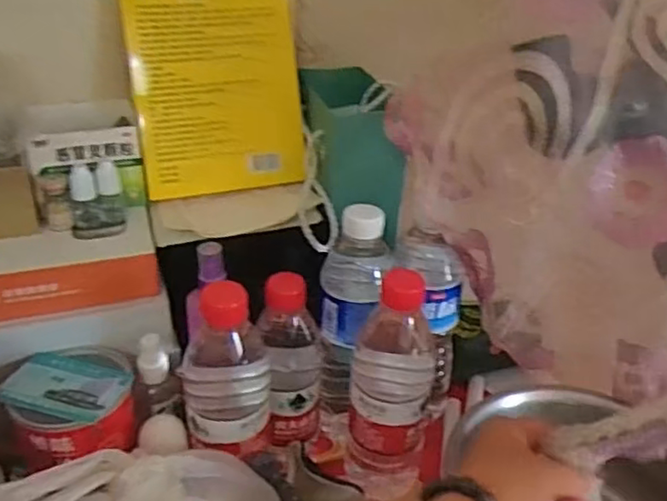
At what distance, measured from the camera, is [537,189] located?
0.433 meters

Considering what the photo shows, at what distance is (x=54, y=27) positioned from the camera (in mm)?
553

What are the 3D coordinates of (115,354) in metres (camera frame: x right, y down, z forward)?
(-0.168, 0.080, 0.508)

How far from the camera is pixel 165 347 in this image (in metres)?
0.520

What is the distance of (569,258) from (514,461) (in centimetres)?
16.5

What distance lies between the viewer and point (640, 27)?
429 millimetres

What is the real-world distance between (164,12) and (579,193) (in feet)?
1.170

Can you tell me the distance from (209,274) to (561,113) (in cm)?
26.9

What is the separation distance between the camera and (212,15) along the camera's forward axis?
55.0 cm

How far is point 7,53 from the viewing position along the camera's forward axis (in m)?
0.536

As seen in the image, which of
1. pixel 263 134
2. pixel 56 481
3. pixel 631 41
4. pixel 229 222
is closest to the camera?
pixel 56 481

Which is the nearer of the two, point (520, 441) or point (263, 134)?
point (520, 441)

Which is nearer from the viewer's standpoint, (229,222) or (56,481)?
(56,481)

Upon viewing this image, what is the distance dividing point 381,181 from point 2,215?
1.065 ft

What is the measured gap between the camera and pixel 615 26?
419mm

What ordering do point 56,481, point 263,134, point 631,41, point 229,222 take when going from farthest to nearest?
point 263,134 → point 229,222 → point 631,41 → point 56,481

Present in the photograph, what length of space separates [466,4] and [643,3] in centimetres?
27.9

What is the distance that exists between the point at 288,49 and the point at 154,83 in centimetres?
11.8

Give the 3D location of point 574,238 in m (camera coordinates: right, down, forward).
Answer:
(0.173, -0.008, 0.469)

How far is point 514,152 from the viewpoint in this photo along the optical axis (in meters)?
0.433

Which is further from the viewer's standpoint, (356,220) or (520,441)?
(356,220)

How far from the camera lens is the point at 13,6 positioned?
53.0 cm

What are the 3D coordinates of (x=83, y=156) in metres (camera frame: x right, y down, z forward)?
(-0.196, -0.074, 0.515)
